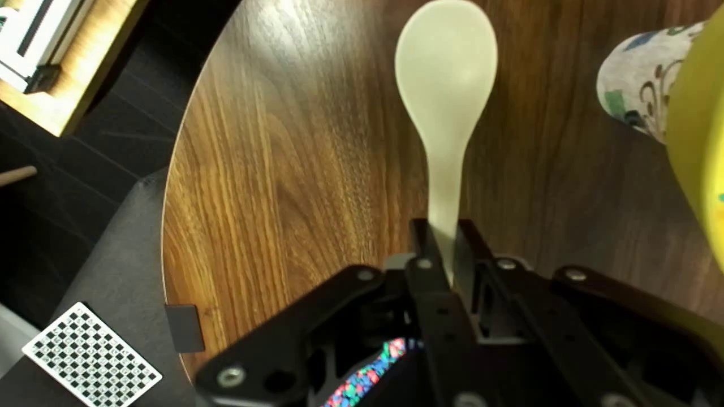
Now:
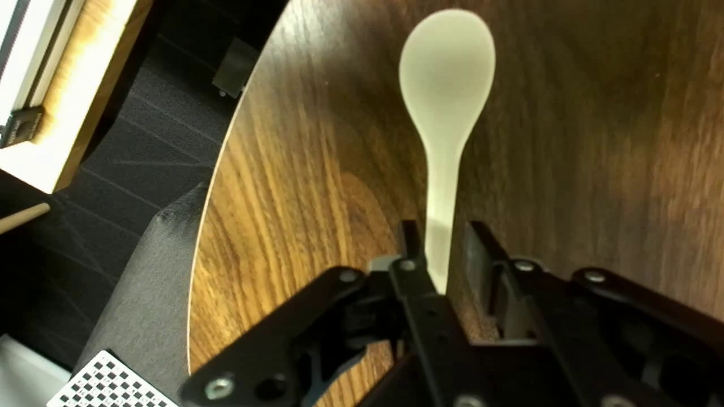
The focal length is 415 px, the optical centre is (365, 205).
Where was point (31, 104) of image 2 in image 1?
[52, 62]
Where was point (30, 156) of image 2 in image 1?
[45, 104]
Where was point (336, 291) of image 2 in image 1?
on the gripper
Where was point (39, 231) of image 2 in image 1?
[24, 193]
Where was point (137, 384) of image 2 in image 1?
[108, 336]
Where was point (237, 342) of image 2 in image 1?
on the gripper
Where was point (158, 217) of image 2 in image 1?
[141, 183]
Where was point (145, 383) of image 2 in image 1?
[116, 336]
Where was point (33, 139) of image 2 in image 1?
[49, 90]
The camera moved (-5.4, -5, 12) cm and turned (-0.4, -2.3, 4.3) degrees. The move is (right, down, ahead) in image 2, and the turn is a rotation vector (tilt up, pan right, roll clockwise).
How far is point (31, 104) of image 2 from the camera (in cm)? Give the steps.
In image 1: (52, 62)
Lens distortion: small
Corrected for the turn = (52, 62) rotated by (0.4, 2.3, -4.3) degrees = (67, 86)
Parallax in x = 67 - 31 = 36 px
Pixels from centre = 67 - 365 = -298 px
Depth = (focal length * move right - pixels from centre * move ahead) / parallax = (415 * (-5.4) - (-298) * 12) / 36 = (-2241 - (-3576)) / 36 = 1335 / 36 = 37.1 cm
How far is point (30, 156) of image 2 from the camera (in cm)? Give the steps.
In image 1: (45, 104)
Lens distortion: small
Corrected for the turn = (45, 104) rotated by (0.4, 2.3, -4.3) degrees = (64, 127)
Parallax in x = 64 - 30 = 34 px
Pixels from centre = 64 - 365 = -301 px
Depth = (focal length * move right - pixels from centre * move ahead) / parallax = (415 * (-5.4) - (-301) * 12) / 34 = (-2241 - (-3612)) / 34 = 1371 / 34 = 40.3 cm
